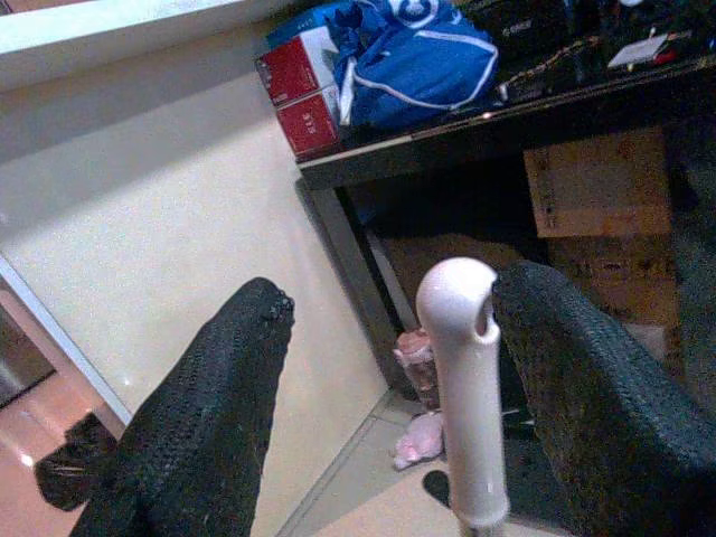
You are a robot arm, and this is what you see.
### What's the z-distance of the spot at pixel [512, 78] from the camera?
30.0in

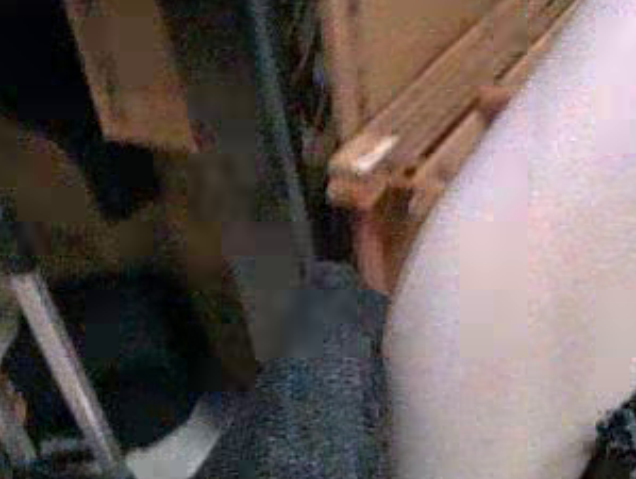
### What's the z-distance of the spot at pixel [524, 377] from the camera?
2.6in

